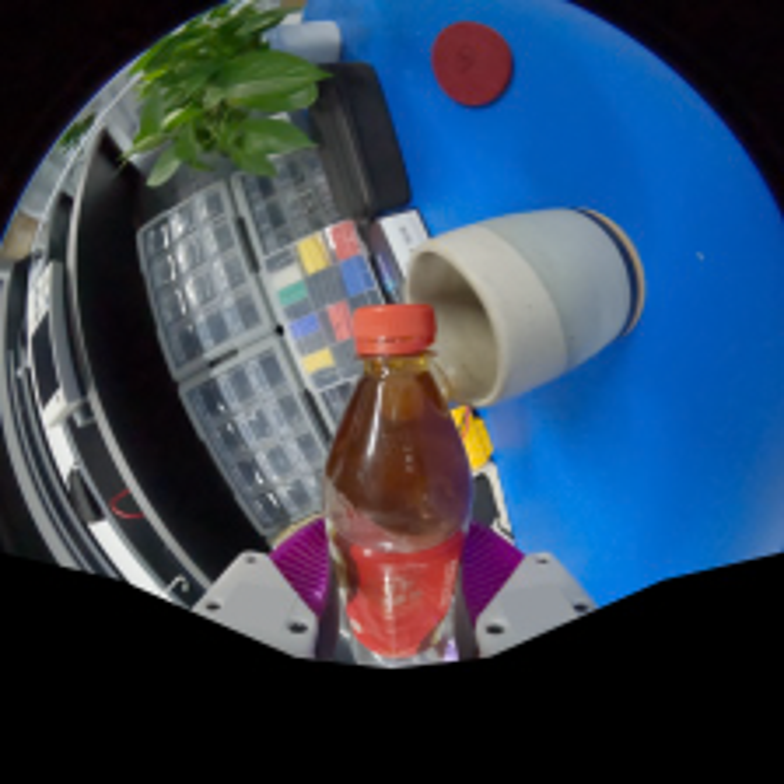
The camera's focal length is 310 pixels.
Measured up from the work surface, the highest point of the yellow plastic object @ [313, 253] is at 5.3 inches.
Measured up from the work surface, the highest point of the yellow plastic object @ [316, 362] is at 7.2 inches.
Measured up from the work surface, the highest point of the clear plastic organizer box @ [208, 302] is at 14.4 inches.
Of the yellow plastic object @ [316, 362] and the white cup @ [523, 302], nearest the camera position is the white cup.
